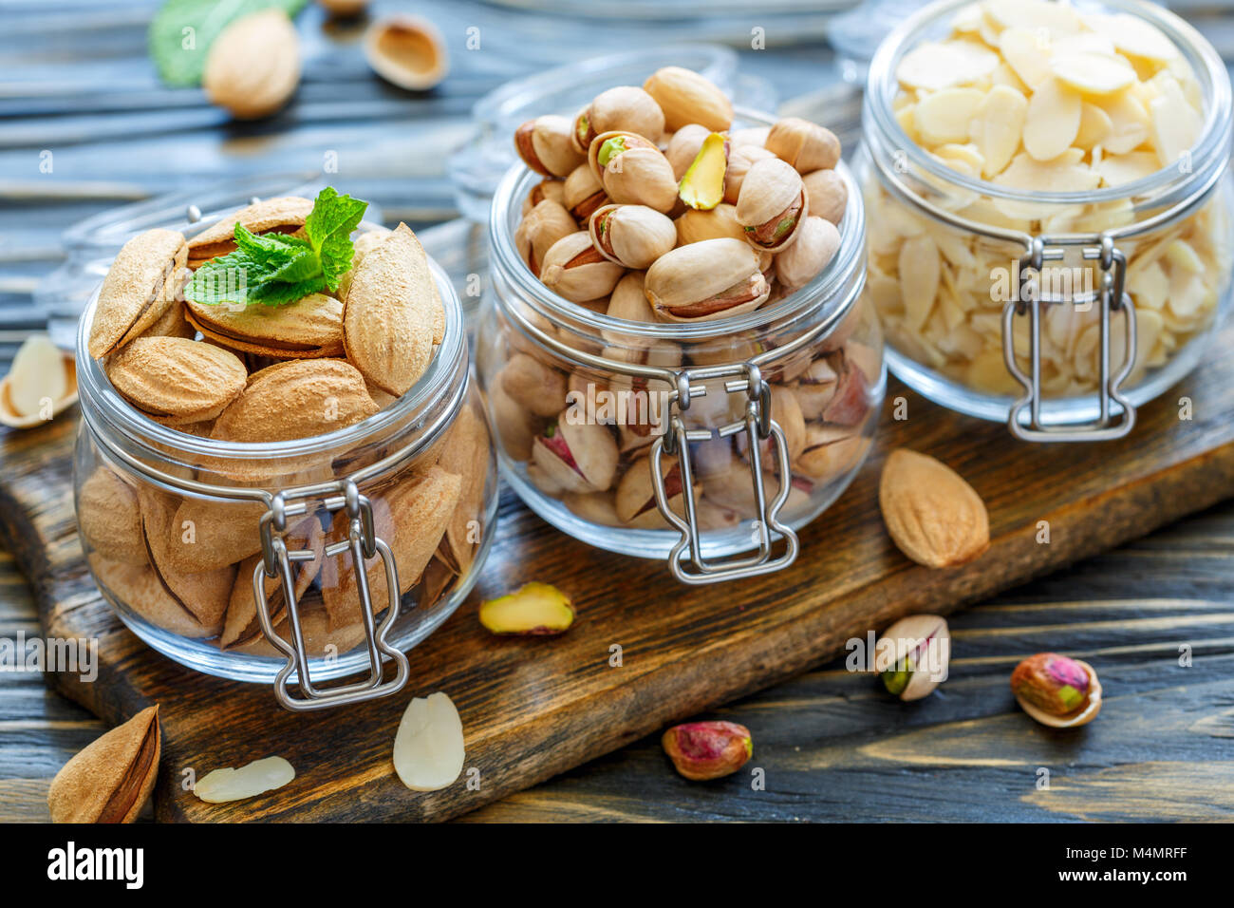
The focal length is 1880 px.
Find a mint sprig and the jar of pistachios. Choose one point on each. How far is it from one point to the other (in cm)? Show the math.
Mint sprig: pixel (283, 258), depth ≈ 38.8 cm
Jar of pistachios: pixel (680, 328), depth ≈ 39.4 cm
Difference across the image ≈ 8.3 cm
Depth difference = 39.4 − 38.8 = 0.6 cm
Straight-line distance = √(difference across the image² + depth difference²) = √(8.3² + 0.6²) = 8.3 cm
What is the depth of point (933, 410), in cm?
47.9
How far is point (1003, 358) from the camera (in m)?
0.448
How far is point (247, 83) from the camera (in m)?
0.569
